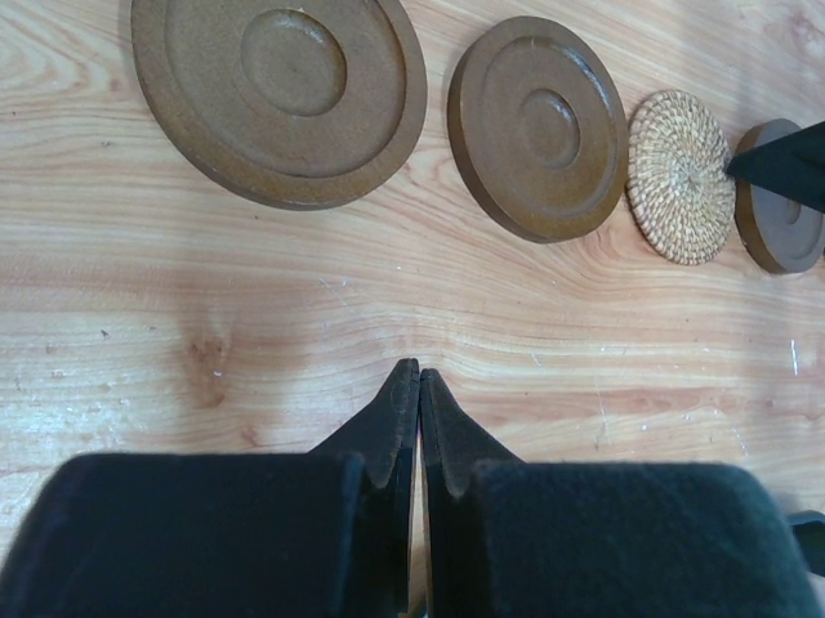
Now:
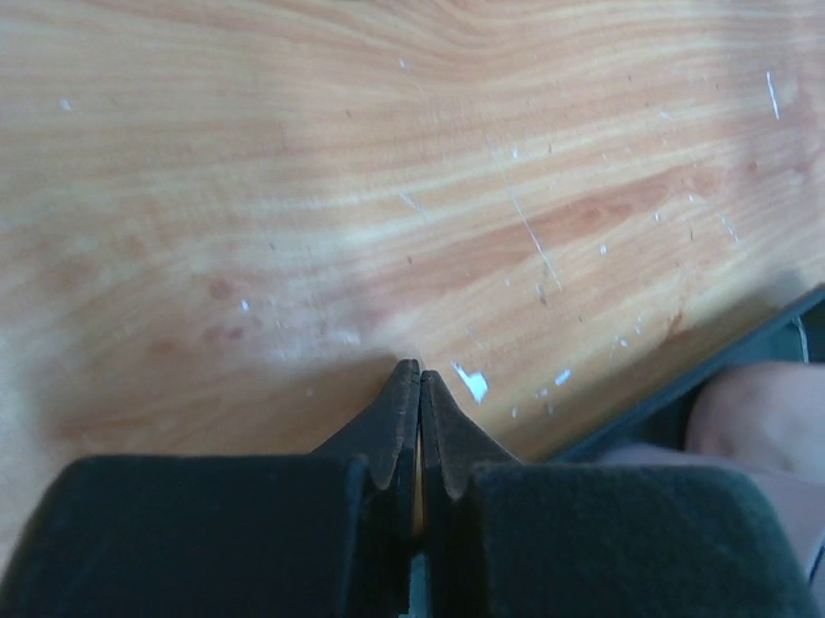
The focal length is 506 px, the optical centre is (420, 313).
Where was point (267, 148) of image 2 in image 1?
[475, 310]
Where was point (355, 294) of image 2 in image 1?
[492, 403]
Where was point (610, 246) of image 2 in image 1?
[649, 426]
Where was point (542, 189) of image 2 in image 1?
[613, 375]
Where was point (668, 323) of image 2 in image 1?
hidden
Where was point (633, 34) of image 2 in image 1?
[696, 294]
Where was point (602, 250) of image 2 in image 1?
[643, 427]
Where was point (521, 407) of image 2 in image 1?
hidden
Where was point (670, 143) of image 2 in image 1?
[707, 370]
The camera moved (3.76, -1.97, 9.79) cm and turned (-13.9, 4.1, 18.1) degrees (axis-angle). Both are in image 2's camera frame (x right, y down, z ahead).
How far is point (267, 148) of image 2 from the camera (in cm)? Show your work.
In image 1: (475, 310)
Lens distortion: small
Corrected for the turn = (475, 310) rotated by (13.9, -4.1, -18.1) degrees = (417, 175)
Parallax in x = 417 - 267 = 150 px
Pixels from centre = 417 - 420 = -3 px
Depth = (focal length · move right - pixels from centre · move ahead) / parallax = (506 · 3.76 - (-3) · 9.79) / 150 = (1902.56 - (-29.37)) / 150 = 1931.93 / 150 = 12.9 cm
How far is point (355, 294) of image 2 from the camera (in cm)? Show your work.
In image 1: (492, 403)
Lens distortion: small
Corrected for the turn = (492, 403) rotated by (13.9, -4.1, -18.1) degrees = (460, 260)
Parallax in x = 460 - 355 = 105 px
Pixels from centre = 460 - 420 = 40 px
Depth = (focal length · move right - pixels from centre · move ahead) / parallax = (506 · 3.76 - 40 · 9.79) / 105 = (1902.56 - 391.6) / 105 = 1510.96 / 105 = 14.4 cm
